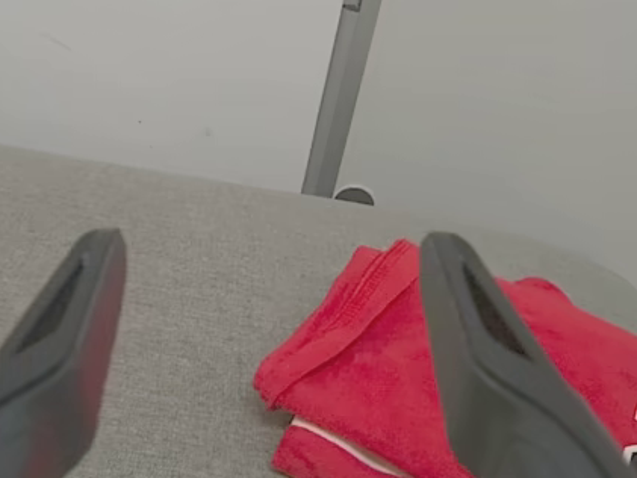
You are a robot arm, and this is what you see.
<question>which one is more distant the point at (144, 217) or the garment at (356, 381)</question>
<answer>point at (144, 217)</answer>
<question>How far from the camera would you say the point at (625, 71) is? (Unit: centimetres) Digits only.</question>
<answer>71.8</answer>
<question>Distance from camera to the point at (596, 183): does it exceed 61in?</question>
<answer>nope</answer>
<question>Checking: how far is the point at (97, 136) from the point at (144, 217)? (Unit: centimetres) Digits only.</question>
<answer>28.6</answer>
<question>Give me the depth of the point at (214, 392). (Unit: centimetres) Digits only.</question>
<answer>31.7</answer>
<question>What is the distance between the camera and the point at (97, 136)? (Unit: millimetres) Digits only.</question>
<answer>670</answer>
